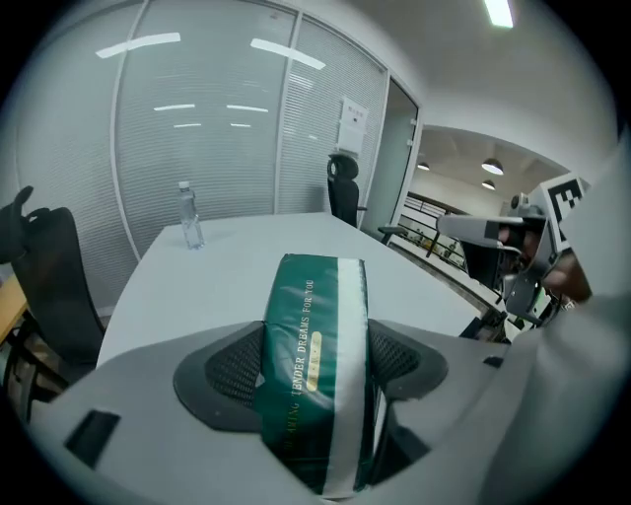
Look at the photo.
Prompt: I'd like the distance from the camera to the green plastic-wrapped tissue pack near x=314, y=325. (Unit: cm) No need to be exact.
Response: Around 9 centimetres.

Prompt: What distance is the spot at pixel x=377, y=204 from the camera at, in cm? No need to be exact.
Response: It's 197 centimetres away.

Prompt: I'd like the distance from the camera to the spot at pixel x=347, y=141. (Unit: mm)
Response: Estimated at 1123 millimetres.

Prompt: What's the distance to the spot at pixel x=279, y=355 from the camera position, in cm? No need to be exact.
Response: About 7 centimetres.

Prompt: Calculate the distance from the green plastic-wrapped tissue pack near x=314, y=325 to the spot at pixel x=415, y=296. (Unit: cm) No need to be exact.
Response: Looks like 44 centimetres.

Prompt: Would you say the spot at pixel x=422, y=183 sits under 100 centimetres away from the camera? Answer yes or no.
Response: no

